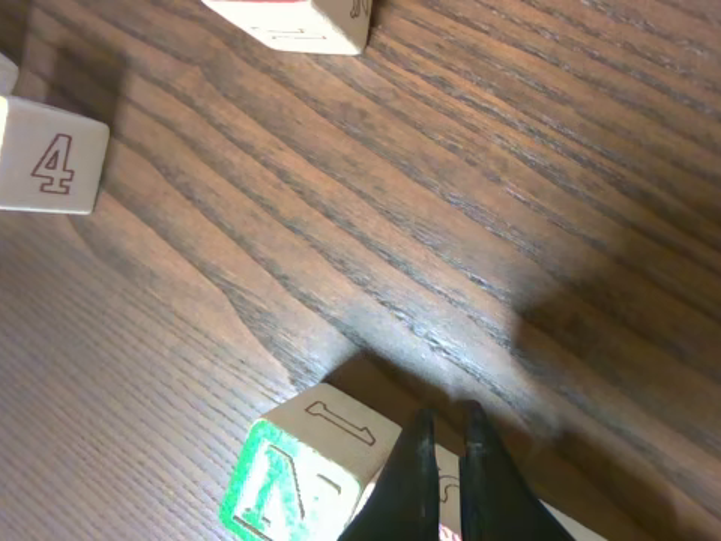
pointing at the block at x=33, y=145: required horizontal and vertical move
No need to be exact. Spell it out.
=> left: eleven centimetres and up: five centimetres
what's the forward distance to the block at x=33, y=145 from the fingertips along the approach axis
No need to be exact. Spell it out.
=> six centimetres
